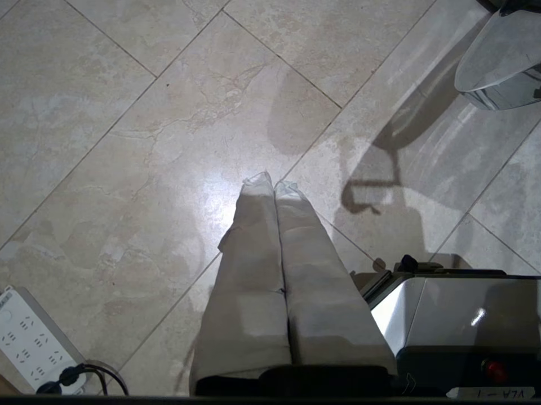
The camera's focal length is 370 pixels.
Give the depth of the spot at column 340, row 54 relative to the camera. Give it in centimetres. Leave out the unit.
79.4
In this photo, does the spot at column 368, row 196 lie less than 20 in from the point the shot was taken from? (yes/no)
no
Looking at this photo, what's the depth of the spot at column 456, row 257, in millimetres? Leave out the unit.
777
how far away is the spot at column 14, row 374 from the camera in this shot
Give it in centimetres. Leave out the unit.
66.1
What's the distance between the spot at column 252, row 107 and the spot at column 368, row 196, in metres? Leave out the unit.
0.303
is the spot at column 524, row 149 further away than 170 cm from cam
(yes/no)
no
